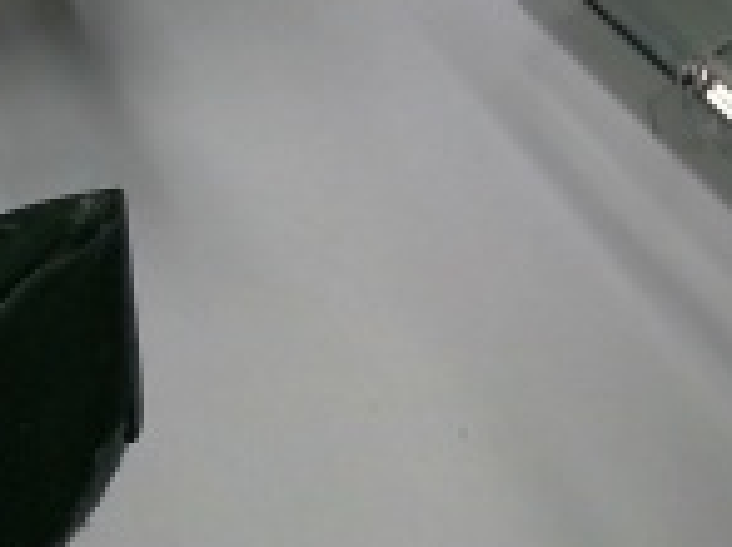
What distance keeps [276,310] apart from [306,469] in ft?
0.139

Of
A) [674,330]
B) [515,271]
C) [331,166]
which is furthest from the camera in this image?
[331,166]

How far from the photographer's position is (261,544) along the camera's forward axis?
9.39 inches

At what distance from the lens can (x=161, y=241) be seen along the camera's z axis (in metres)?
0.294

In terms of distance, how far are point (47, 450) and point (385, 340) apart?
0.178 m

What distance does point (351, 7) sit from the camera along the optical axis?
0.320 m

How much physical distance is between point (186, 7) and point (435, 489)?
0.185 metres

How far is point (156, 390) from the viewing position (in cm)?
26.9

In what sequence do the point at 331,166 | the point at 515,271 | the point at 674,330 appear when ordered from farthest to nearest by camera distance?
the point at 331,166
the point at 515,271
the point at 674,330

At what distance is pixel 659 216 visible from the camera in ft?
0.803

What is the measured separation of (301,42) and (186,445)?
0.123 m

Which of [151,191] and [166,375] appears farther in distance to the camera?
[151,191]

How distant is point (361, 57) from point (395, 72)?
0.044 feet

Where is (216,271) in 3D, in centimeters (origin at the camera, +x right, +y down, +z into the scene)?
(-3.6, -0.1, 28.3)

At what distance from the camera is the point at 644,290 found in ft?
0.777

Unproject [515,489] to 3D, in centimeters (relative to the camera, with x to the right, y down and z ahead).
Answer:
(3.1, 4.4, 22.5)

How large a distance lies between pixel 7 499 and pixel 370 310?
7.37 inches

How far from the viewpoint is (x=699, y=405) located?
0.219 meters

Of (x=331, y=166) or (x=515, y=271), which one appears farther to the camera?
(x=331, y=166)

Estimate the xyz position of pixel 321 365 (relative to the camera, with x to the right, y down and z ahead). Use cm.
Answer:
(-0.9, 2.0, 25.7)

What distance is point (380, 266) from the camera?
0.872ft

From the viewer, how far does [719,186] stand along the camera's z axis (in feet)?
0.774
